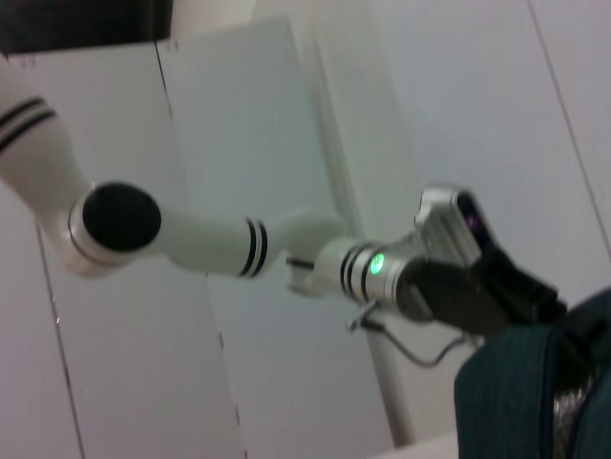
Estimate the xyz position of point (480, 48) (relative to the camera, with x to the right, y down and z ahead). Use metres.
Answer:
(0.237, -0.257, 0.818)

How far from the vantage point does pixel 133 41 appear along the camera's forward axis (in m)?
4.28

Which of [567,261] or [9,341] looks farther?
[9,341]

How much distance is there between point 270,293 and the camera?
1467 millimetres

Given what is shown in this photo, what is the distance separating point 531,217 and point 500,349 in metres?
0.59

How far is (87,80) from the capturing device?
1523 millimetres

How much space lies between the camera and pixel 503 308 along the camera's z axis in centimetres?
32.8

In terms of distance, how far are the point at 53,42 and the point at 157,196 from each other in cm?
336.4

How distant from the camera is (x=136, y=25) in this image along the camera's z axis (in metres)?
4.29

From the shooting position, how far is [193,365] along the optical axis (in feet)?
4.69

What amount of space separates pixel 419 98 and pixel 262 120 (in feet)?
2.06

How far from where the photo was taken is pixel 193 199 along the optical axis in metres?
1.50

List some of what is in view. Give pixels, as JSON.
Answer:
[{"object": "bag", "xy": [525, 401]}]

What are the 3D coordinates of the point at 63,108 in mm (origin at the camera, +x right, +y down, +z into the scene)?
(-637, -315, 1497)

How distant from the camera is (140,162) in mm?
1499

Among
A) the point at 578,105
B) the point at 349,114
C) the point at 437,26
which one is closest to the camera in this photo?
the point at 578,105

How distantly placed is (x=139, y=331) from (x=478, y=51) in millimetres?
1025

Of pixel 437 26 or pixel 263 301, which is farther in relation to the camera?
pixel 263 301
